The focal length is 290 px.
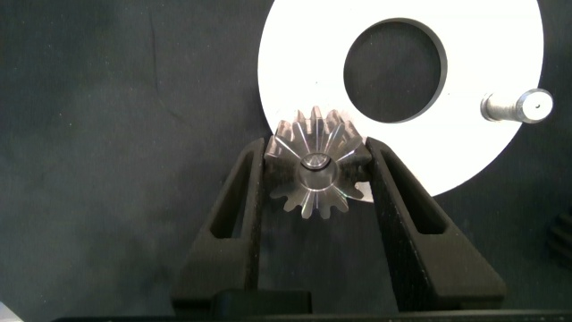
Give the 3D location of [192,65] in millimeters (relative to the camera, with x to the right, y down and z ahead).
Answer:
(-52, -51, 155)

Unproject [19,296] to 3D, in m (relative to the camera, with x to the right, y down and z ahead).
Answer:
(-0.190, 0.095, 0.203)

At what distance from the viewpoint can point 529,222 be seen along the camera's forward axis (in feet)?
0.527

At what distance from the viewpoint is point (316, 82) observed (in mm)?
145

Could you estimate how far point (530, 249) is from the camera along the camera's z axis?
16.4cm

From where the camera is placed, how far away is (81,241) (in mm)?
188

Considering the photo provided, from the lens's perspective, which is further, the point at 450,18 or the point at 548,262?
the point at 548,262

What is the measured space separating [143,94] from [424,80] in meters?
0.151

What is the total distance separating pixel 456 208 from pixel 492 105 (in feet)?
0.192

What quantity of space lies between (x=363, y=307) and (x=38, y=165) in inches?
8.66

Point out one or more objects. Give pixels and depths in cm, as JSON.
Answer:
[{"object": "white disc", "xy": [304, 54], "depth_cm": 14.2}]

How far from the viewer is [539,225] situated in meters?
0.160

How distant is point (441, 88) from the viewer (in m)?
0.143

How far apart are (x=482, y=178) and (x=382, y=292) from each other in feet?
0.287

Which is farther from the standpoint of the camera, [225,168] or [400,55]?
[225,168]

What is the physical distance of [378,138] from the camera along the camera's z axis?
0.492 ft

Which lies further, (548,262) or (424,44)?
(548,262)

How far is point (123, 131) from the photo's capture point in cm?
16.7
